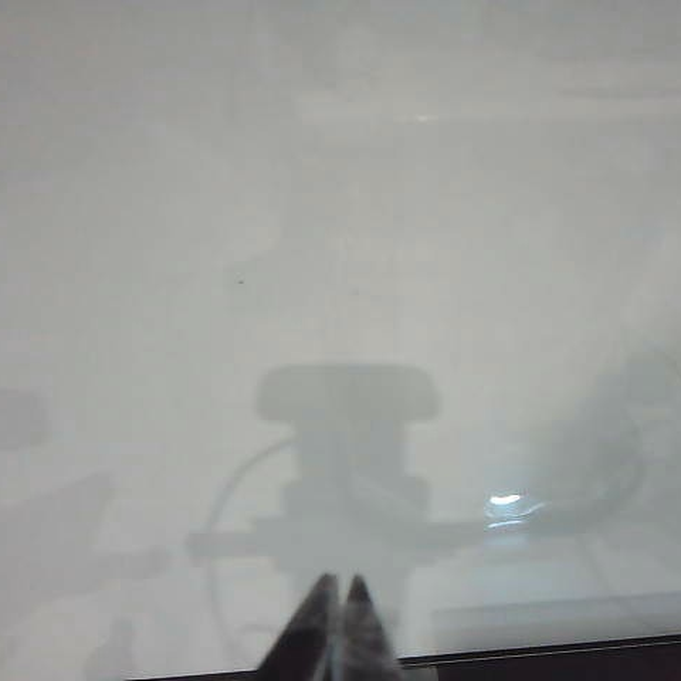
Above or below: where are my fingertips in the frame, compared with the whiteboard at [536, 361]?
below
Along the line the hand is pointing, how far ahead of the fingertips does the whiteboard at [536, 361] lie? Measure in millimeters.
about 192mm
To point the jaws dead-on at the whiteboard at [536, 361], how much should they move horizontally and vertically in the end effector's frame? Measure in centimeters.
right 6.8cm and down 7.3cm
